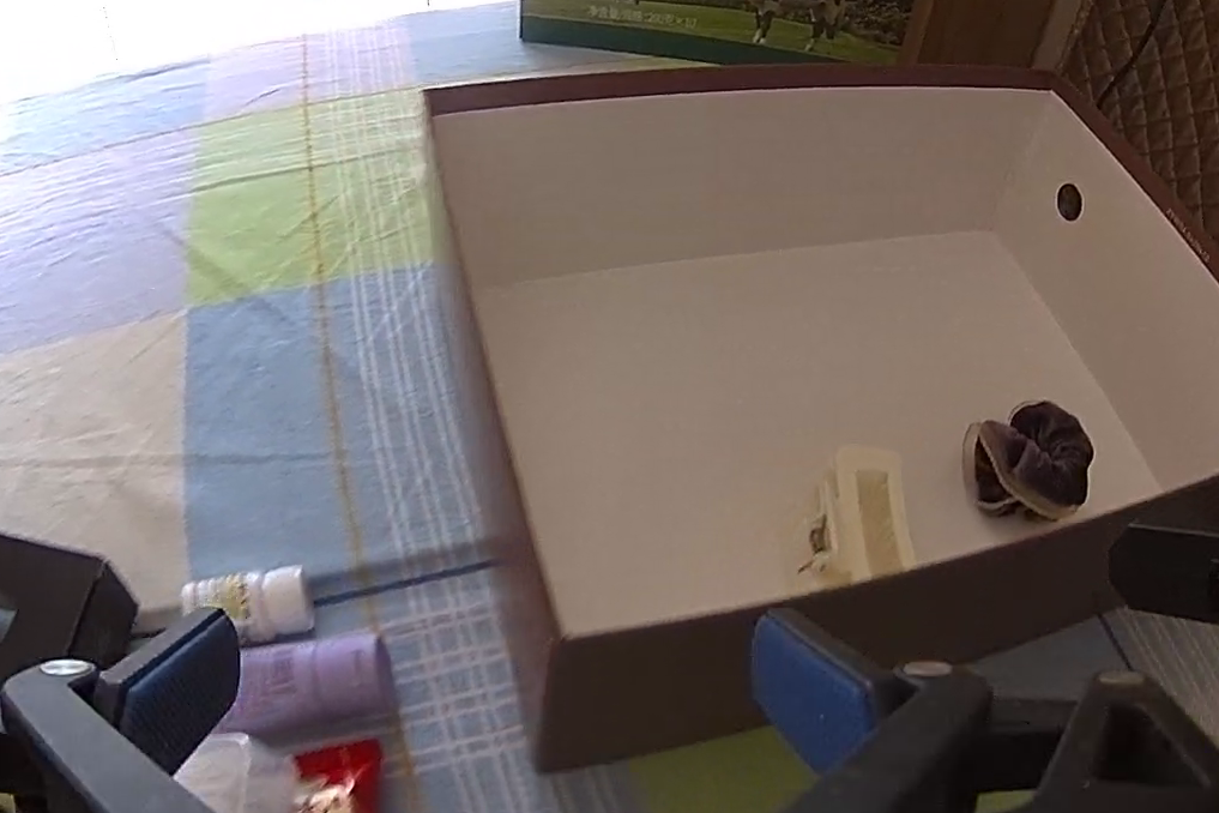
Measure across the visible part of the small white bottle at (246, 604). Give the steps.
Actual size ≈ 2.7 cm
Edges: (243, 573), (251, 645)
Size in pixels = √((251 − 243)² + (645 − 573)²) = 72 px
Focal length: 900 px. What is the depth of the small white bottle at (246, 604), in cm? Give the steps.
Depth = focal length × actual size / size in pixels = 900 × 2.7 / 72 = 33.8 cm
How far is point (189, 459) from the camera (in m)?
0.38
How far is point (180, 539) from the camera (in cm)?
35.2
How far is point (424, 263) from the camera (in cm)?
45.5
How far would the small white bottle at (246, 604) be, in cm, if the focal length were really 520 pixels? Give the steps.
Depth = focal length × actual size / size in pixels = 520 × 2.7 / 72 = 19.5 cm
